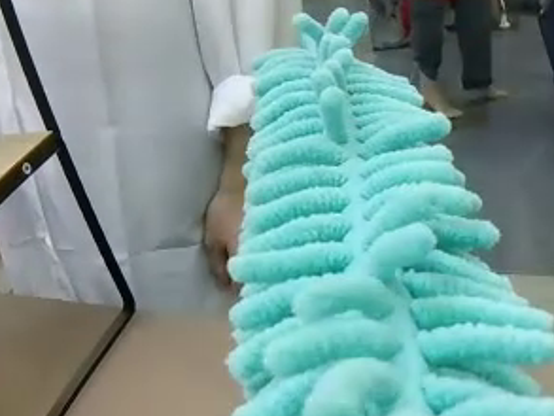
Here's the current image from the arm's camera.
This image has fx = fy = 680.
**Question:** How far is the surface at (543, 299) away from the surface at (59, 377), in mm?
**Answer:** 1351 millimetres.

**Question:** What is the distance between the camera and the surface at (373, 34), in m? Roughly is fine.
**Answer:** 3.11 metres.

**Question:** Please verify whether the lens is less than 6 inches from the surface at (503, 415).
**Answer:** Yes.

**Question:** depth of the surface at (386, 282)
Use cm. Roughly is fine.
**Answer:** 11 centimetres.

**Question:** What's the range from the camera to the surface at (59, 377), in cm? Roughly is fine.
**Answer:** 49 centimetres.

